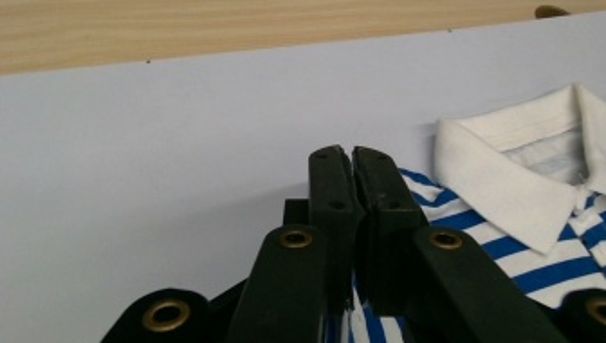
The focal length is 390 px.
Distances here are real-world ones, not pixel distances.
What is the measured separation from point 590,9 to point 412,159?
0.305m

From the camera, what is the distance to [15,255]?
0.496ft

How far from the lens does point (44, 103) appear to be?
18.8 centimetres

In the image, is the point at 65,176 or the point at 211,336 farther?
the point at 65,176

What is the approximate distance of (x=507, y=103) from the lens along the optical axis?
244mm

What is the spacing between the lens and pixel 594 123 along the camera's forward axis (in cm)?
22.4

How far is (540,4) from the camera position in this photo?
1.155 ft

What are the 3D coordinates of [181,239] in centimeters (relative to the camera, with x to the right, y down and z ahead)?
(-5.1, 2.9, 16.6)

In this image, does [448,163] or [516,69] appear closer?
[448,163]

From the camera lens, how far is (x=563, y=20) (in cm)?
30.1

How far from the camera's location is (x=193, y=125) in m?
0.197

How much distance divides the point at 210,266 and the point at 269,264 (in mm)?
102

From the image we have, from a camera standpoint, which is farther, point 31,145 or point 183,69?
point 183,69

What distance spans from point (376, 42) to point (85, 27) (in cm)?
18.0

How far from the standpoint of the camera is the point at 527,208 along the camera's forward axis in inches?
7.46

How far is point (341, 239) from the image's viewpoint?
0.082 meters

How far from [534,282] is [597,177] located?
0.072m

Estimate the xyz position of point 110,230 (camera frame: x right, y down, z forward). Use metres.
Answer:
(-0.079, 0.024, 0.163)

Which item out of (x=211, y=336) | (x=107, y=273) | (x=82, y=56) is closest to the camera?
(x=211, y=336)

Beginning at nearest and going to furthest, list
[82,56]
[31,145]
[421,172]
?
[31,145], [421,172], [82,56]

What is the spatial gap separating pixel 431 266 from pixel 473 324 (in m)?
0.014

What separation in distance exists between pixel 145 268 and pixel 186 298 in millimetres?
103

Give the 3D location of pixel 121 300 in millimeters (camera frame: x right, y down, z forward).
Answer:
(-69, 49, 150)
